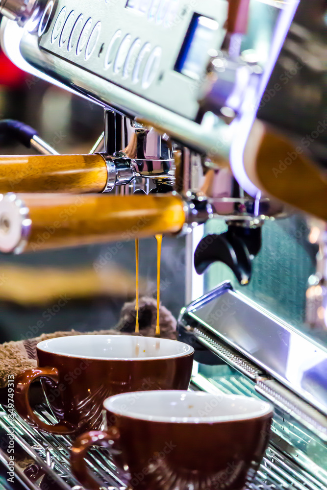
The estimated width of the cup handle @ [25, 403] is 32 millimeters.
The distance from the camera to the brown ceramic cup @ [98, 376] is 565 millimeters.
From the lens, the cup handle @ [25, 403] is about 559 millimeters away.
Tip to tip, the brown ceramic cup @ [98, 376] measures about 120 millimeters.
